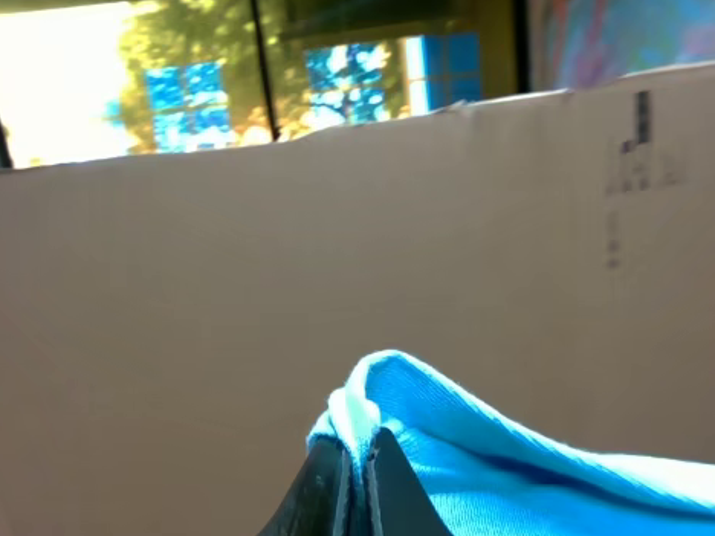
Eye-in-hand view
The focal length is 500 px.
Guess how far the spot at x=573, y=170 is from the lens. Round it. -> Roughly 2 ft
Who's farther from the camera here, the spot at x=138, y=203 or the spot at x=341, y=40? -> The spot at x=341, y=40
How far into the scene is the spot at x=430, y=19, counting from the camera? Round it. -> Roughly 8 ft
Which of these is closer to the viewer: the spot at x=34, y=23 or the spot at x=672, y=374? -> The spot at x=672, y=374
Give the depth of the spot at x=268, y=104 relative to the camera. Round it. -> Roughly 8 ft
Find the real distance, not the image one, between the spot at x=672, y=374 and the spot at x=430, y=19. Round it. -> Roughly 8 ft
